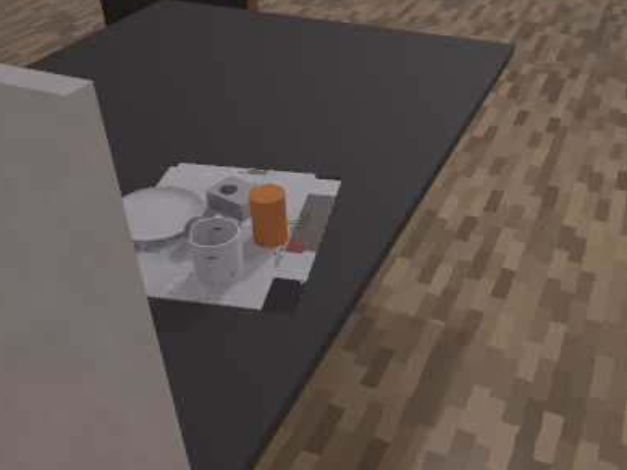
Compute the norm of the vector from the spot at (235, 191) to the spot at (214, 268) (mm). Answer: About 223 mm
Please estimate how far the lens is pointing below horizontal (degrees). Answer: About 36°
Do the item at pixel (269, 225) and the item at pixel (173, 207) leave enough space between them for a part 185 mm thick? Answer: No
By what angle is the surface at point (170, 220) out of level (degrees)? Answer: About 0°
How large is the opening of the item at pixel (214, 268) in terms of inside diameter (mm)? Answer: About 66 mm
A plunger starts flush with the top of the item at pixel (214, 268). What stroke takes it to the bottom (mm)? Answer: About 66 mm
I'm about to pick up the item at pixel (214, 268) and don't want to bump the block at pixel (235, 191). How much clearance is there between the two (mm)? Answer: About 66 mm
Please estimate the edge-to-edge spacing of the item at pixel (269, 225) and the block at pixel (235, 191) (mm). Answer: About 37 mm
